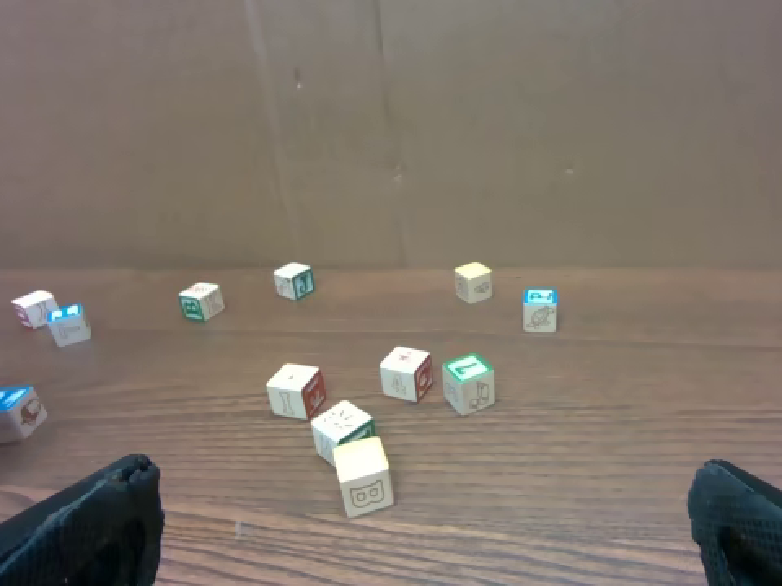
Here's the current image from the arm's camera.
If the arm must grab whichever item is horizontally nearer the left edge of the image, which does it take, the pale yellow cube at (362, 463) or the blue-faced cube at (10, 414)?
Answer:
the blue-faced cube
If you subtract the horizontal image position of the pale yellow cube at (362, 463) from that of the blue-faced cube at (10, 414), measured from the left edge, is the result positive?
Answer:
no
